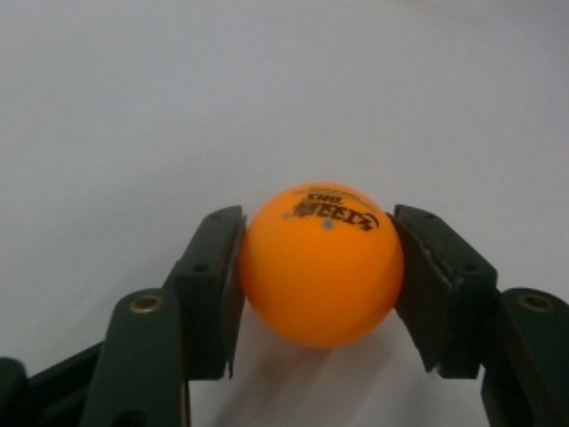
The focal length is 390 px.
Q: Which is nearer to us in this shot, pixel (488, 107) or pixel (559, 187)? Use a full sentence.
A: In this photo, of pixel (488, 107) and pixel (559, 187), the one closer to the camera is pixel (559, 187).
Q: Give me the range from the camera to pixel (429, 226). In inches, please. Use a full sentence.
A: In camera coordinates, pixel (429, 226) has a depth of 3.4 inches.
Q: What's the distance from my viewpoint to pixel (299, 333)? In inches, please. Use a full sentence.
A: Pixel (299, 333) sits 3.2 inches from the camera.
